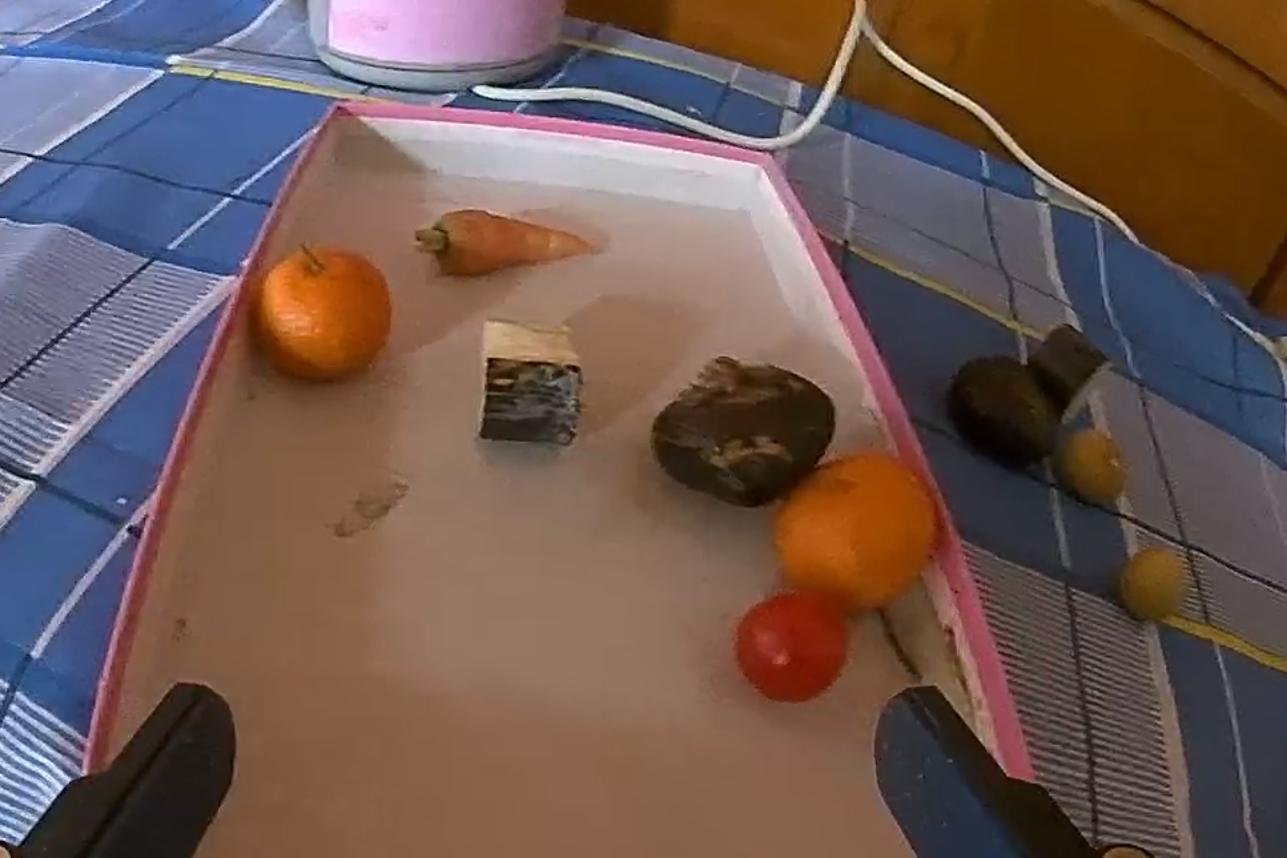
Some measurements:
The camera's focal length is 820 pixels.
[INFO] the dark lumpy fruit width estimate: 41 mm
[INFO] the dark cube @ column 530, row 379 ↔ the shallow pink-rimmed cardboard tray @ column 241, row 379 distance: 81 mm
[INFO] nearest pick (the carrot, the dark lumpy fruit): the dark lumpy fruit
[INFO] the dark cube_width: 25 mm
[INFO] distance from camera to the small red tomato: 169 mm
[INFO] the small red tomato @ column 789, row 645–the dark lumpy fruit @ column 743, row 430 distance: 54 mm
